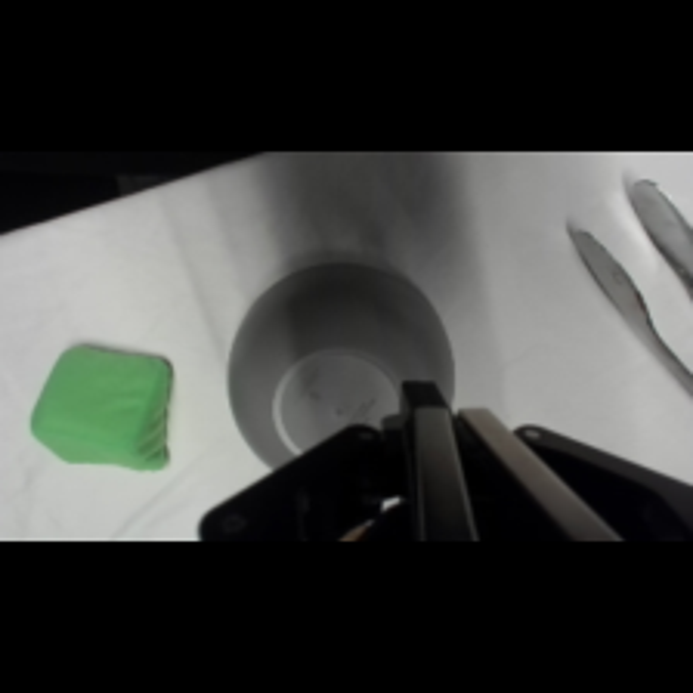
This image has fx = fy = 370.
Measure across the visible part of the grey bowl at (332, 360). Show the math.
Physical size ≈ 14.7 cm
Edges: (231, 390), (434, 314)
Apparent size = sqrt((434 - 231)^2 + (390 - 314)^2) = 217 px
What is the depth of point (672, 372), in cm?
29.5
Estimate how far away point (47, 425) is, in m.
0.26
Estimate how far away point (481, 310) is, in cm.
28.3
